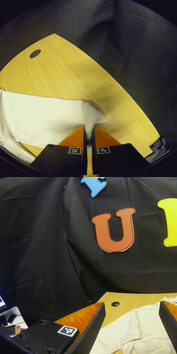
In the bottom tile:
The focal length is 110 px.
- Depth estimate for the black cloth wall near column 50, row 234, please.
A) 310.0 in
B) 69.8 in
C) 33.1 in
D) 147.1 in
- C
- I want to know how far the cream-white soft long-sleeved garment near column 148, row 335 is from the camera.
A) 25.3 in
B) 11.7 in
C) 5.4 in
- B
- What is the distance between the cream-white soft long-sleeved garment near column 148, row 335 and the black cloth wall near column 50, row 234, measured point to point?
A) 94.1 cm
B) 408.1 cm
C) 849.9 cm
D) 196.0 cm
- A
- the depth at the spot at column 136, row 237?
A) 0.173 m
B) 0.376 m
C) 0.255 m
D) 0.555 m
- D
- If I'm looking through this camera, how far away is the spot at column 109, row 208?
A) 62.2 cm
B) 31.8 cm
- A
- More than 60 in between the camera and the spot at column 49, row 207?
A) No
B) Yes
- A
